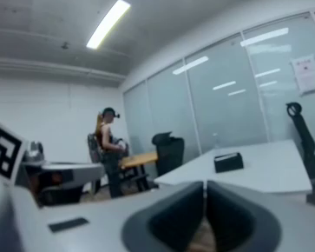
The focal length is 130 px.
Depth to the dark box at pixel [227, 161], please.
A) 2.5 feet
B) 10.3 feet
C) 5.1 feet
A)

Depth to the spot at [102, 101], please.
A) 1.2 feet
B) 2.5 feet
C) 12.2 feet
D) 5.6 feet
C)

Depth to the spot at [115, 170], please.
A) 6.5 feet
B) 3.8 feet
A)

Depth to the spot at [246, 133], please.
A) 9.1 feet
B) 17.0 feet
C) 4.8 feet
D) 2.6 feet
C)

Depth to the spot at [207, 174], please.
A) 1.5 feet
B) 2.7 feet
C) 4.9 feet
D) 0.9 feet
B)

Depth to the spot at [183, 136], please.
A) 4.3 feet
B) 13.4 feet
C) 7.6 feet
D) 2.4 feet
C)

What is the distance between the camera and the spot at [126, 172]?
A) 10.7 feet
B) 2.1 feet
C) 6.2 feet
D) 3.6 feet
A)

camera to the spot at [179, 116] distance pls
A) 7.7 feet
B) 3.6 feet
A)

